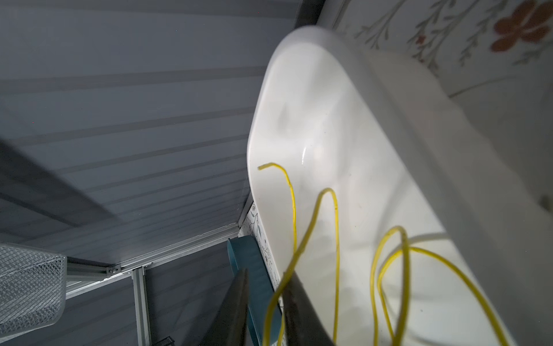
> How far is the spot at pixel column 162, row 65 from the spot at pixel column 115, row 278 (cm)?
79.8cm
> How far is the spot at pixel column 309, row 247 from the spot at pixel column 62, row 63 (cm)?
24.2cm
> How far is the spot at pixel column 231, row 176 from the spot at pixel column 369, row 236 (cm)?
31.1cm
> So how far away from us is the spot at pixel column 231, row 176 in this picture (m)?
0.418m
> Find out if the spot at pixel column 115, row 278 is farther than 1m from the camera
no
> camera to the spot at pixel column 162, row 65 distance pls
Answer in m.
0.167m
